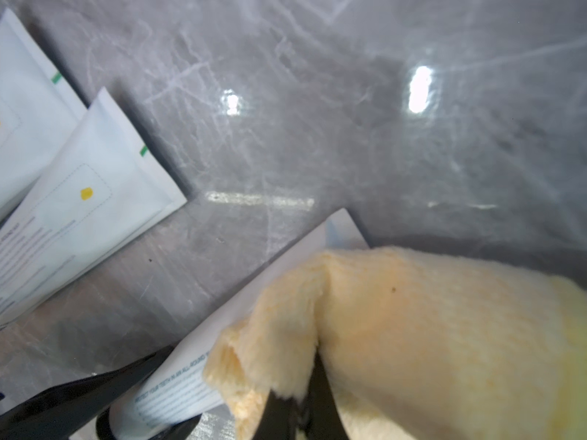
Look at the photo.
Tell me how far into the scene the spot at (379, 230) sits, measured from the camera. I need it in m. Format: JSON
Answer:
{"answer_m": 0.084}
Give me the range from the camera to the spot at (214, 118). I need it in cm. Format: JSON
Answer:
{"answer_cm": 9.0}
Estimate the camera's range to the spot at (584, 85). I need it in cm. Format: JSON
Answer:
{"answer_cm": 5.7}
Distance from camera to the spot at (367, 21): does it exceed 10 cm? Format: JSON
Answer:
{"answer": false}
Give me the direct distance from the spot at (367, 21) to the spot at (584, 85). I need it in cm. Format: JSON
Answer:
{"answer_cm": 5.6}
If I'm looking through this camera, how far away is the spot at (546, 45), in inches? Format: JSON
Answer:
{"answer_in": 2.3}
